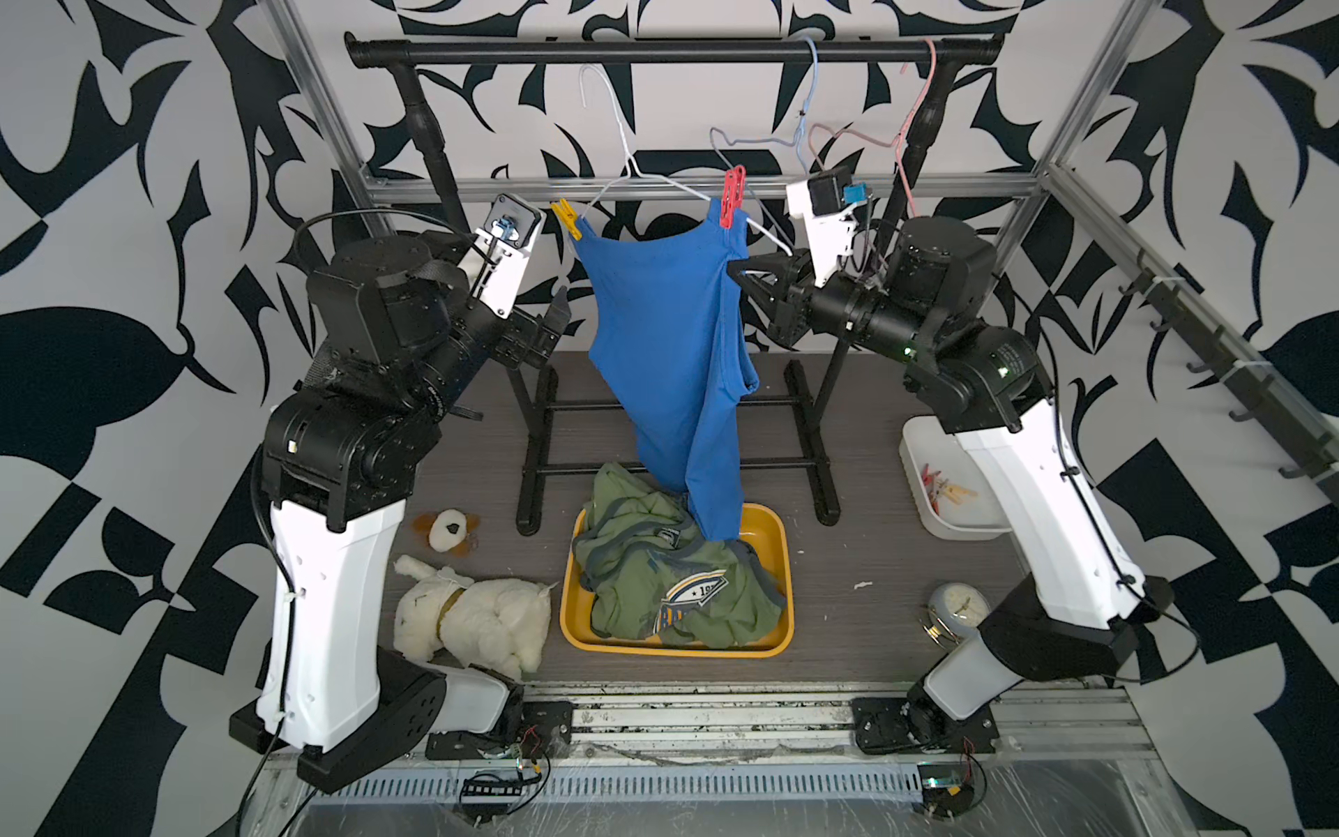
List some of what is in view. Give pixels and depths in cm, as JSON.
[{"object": "white plush dog toy", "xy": [501, 626], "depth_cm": 74.1}]
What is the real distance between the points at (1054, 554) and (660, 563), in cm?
51.8
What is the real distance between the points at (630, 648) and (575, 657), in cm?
9.1
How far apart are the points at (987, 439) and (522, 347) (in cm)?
38.9
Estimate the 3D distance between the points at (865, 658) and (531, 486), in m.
0.631
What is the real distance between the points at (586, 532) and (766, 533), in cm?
31.0
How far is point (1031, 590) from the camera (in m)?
0.493
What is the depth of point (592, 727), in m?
0.767
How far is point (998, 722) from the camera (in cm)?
76.0
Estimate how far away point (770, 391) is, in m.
1.174
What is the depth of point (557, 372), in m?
1.179
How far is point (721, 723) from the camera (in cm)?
76.7
